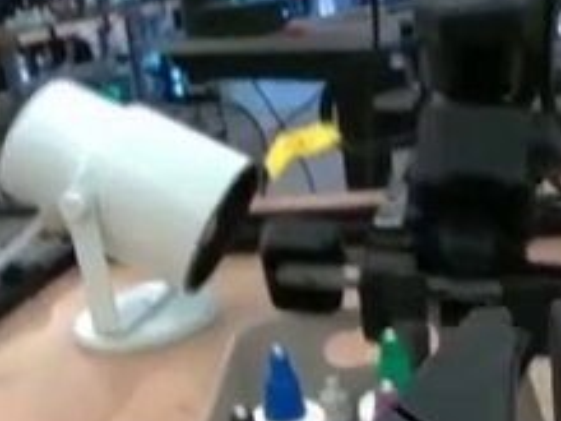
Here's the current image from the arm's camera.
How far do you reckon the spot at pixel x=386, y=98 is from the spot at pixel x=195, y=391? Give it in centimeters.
68.7 centimeters
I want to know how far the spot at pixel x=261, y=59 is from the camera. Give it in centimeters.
127.5 centimeters
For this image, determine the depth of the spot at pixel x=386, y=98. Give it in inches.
45.2 inches
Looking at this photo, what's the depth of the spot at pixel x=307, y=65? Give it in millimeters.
1226 millimeters
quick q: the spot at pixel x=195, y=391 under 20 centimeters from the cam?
no
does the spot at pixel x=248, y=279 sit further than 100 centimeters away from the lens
no
